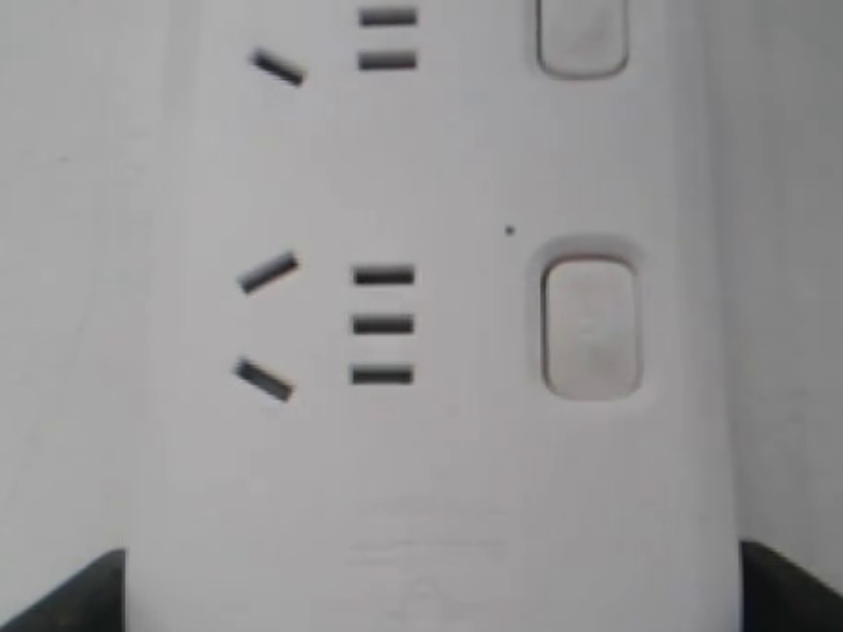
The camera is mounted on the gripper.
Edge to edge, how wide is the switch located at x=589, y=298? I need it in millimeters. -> 11 mm.
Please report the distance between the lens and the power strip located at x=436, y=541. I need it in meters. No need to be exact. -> 0.10 m.
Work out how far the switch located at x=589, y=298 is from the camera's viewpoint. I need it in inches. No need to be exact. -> 4 in.
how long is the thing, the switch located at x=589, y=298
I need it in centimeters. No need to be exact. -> 2 cm.
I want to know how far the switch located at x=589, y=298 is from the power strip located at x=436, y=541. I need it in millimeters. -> 34 mm.
